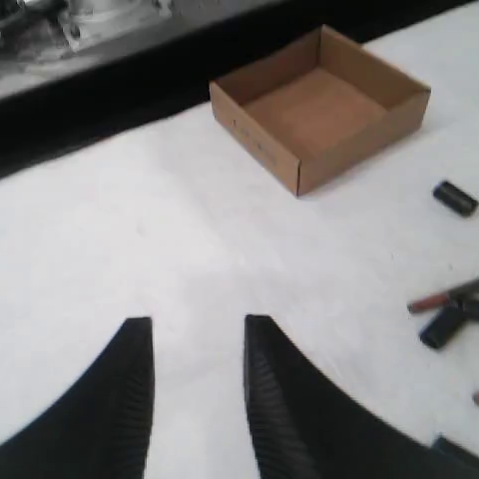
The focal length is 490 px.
Width of the box please. Report lengths in centimeters. Format: JSON
=> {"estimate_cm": 15.9}
